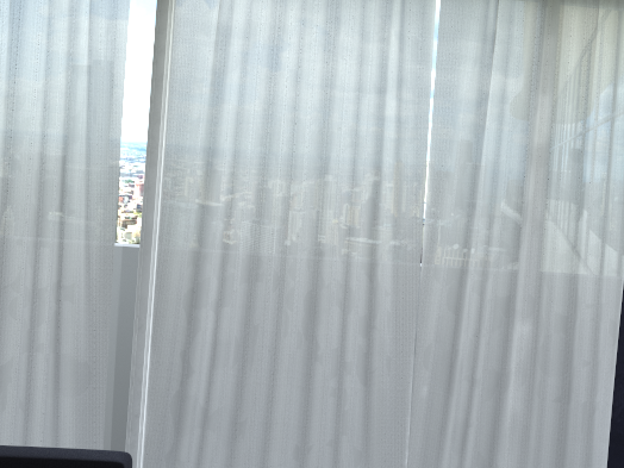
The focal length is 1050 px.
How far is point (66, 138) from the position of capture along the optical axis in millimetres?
4460

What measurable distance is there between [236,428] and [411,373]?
775 mm

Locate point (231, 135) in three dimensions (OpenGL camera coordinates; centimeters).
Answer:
(-34, 42, -450)

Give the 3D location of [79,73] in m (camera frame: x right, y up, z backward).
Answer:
(-0.96, 0.67, -4.50)

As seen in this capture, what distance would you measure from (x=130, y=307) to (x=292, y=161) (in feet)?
3.13

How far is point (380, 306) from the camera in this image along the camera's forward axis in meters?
4.54

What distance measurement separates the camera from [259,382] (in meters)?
4.53

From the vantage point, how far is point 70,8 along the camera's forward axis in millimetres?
4454

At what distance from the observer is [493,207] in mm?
4504

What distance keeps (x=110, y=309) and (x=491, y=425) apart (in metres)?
1.70

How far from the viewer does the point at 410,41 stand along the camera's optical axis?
4503mm

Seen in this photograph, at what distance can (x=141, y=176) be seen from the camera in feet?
15.2

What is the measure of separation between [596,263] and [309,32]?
1.60 metres

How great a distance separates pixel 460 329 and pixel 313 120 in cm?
109

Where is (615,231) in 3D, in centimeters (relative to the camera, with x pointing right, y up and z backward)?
(134, 1, -456)

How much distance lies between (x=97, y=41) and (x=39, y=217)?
773 millimetres

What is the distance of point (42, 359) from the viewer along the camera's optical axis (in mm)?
4553

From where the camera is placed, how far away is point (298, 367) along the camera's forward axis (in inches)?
178
